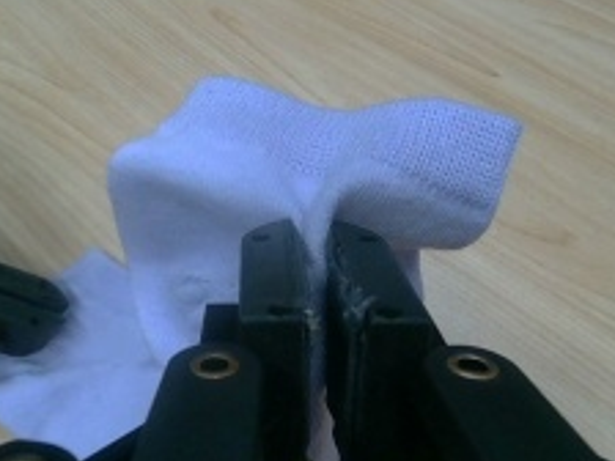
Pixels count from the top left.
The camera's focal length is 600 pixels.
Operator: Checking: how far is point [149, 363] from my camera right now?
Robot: 21.1 cm
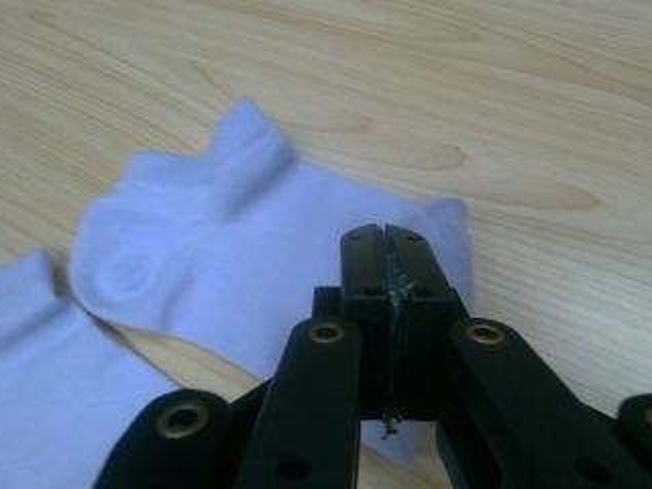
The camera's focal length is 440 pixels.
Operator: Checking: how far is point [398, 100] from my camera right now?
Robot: 18.9 cm
